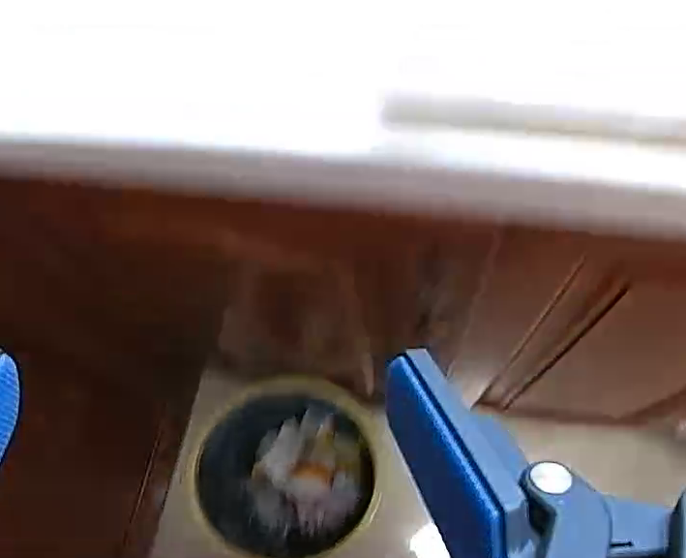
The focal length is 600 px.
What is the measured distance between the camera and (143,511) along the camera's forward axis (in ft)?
2.548

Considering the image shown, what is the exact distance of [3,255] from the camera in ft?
1.299

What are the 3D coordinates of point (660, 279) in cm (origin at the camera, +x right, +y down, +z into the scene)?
(18.0, 0.6, 30.1)

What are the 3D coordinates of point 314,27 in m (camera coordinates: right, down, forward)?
(-0.009, -0.108, 0.242)

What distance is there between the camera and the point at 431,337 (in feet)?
1.382

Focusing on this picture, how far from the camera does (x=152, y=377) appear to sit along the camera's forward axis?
2.432 feet

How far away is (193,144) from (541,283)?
0.661 ft

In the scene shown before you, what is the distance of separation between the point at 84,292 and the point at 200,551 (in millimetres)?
510

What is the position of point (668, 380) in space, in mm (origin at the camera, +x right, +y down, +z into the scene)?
(317, 104, 505)

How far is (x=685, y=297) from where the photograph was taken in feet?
1.052

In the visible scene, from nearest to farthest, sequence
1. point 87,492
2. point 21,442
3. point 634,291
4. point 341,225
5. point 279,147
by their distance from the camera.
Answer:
point 279,147 → point 341,225 → point 634,291 → point 21,442 → point 87,492

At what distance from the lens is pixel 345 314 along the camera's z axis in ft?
1.392

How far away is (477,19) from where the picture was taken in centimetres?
22.5

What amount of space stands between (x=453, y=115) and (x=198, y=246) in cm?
19.8

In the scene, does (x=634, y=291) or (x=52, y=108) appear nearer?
(x=52, y=108)

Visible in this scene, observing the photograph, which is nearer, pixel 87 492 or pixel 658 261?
pixel 658 261

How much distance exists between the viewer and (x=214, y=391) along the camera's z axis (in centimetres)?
90.1

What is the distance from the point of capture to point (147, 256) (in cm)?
40.7

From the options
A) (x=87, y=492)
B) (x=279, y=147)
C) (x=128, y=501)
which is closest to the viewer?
(x=279, y=147)

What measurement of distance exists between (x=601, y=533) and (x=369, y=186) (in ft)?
0.571

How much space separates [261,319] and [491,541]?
43.1 cm

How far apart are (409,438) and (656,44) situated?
0.201 metres

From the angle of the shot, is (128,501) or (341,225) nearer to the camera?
(341,225)
